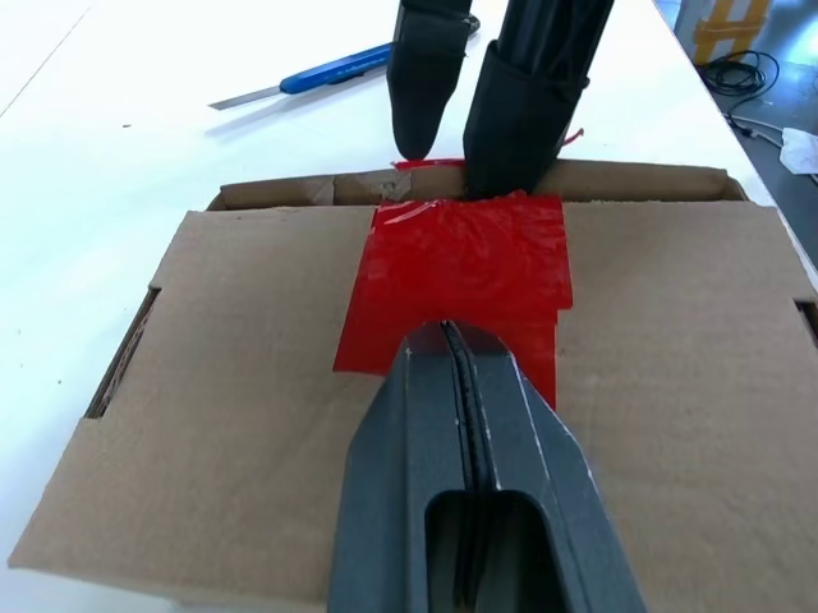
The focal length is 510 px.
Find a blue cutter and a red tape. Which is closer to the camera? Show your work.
Blue cutter: pixel (335, 73), depth: about 26.5 cm
Red tape: pixel (460, 275), depth: about 11.7 cm
Comparison: 11.7 < 26.5
Closer: red tape
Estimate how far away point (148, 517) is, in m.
0.09
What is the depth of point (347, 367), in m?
0.11
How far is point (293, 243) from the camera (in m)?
0.13
